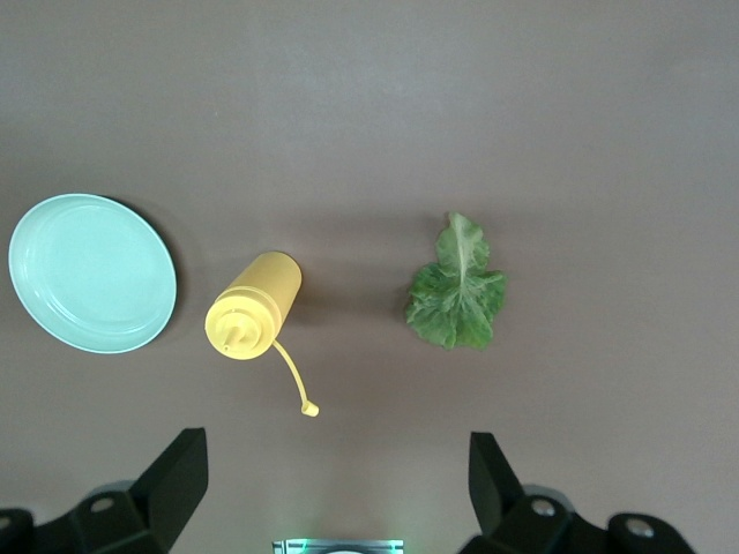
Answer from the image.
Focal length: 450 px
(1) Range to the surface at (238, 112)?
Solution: 49.3 cm
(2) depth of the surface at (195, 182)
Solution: 51.7 cm
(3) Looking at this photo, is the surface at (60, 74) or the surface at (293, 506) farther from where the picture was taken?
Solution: the surface at (293, 506)
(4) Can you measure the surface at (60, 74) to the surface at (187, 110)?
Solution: 14.2 cm
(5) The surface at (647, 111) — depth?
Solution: 48.2 cm
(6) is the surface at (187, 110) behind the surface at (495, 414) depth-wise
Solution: no
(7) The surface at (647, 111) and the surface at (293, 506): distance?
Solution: 68.4 cm
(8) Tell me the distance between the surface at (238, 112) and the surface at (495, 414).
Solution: 49.5 cm
